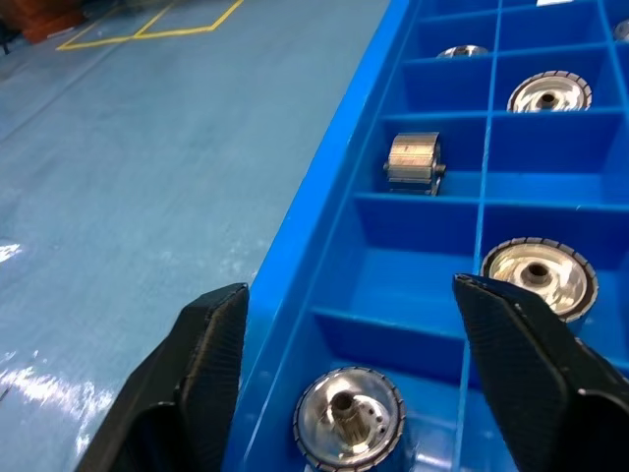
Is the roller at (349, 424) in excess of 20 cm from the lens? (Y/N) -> N
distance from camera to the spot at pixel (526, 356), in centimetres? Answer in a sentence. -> Measured from the camera, the spot at pixel (526, 356) is 7.1 cm away.
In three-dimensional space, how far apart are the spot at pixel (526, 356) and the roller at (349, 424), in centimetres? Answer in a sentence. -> The straight-line distance between the spot at pixel (526, 356) and the roller at (349, 424) is 6.9 cm.
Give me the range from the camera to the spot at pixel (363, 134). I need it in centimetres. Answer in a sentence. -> The distance between the lens and the spot at pixel (363, 134) is 19.2 cm.
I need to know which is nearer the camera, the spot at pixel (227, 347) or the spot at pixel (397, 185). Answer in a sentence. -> Between the spot at pixel (227, 347) and the spot at pixel (397, 185), the one that comes first in depth is the spot at pixel (227, 347).
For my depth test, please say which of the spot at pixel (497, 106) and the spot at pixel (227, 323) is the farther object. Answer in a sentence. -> In terms of distance to the camera, between the spot at pixel (497, 106) and the spot at pixel (227, 323) the larger belongs to the spot at pixel (497, 106).
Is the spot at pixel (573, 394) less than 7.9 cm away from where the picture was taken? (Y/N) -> Y
